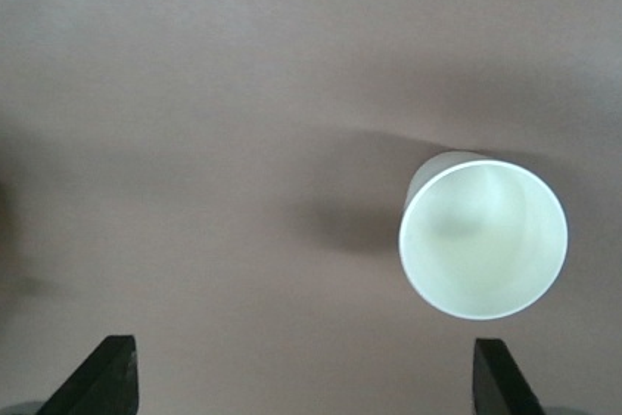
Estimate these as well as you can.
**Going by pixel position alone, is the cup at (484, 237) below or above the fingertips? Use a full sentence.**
In the photo, the cup at (484, 237) is above the fingertips.

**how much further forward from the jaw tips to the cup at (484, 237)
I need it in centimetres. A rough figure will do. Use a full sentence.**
The fingertips would draw even with the cup at (484, 237) after a forward move of 18 centimetres.

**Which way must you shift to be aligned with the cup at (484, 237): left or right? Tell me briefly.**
The cup at (484, 237) lies to the gripper's right.

